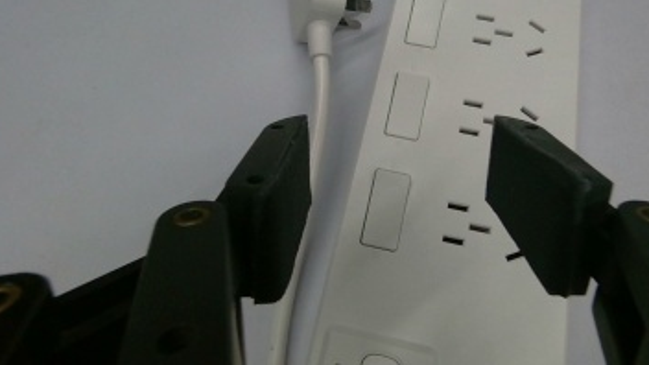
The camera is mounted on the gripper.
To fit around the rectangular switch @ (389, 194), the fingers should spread 1.3 centimeters.
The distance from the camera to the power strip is 13.7 centimeters.
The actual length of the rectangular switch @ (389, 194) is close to 2.9 centimeters.
